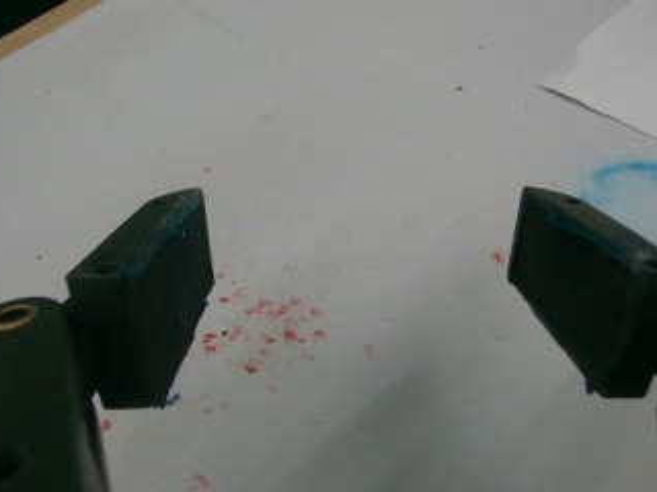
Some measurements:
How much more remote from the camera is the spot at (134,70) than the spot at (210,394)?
5.0 inches

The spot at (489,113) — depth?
7.5 inches

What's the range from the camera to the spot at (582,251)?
3.3 inches

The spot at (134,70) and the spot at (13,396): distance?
10.4 inches

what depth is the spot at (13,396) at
2.2 inches

